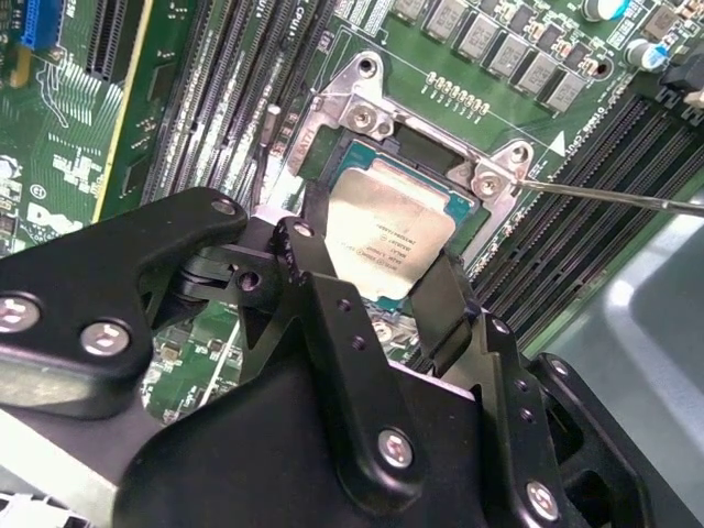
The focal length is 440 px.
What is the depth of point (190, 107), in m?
0.134
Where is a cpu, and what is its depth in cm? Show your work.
Location: (387, 220)
Opposite edges: (329, 200), (436, 256)
Apparent size = √((436 - 329)² + (256 - 200)²) = 121 px
True size ≈ 4.2 cm
Distance = focal length × true size / apparent size = 440 × 4.2 / 121 = 15.3 cm
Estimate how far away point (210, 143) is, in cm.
13.9
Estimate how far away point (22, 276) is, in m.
0.063
